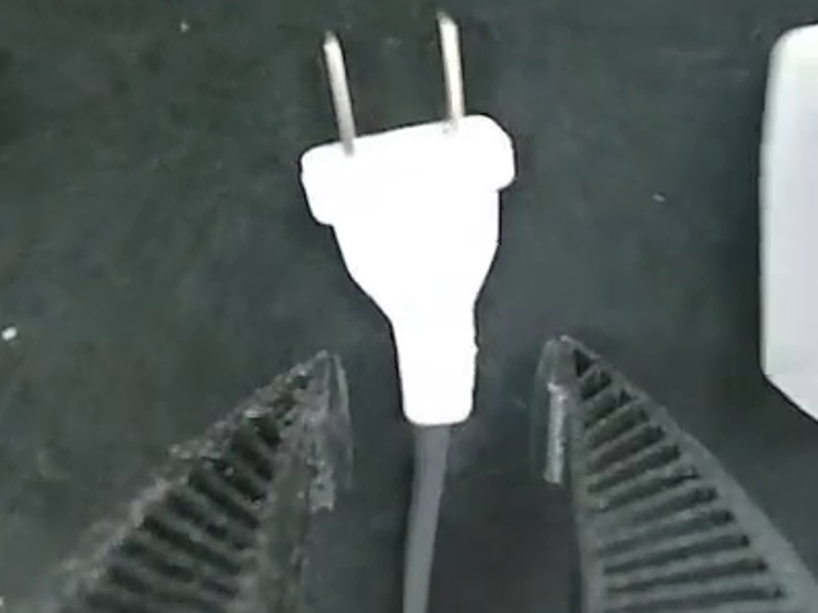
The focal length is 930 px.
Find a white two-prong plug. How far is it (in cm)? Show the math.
Location: (405, 194)
Edges: (342, 252), (513, 173)
Size in the image = √((513 − 342)² + (252 − 173)²) = 188 px
Physical size ≈ 2.3 cm
Distance = focal length × physical size / size in the image = 930 × 2.3 / 188 = 11.4 cm
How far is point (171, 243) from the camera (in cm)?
11.6
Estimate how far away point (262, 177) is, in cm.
11.5
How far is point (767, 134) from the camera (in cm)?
12.0
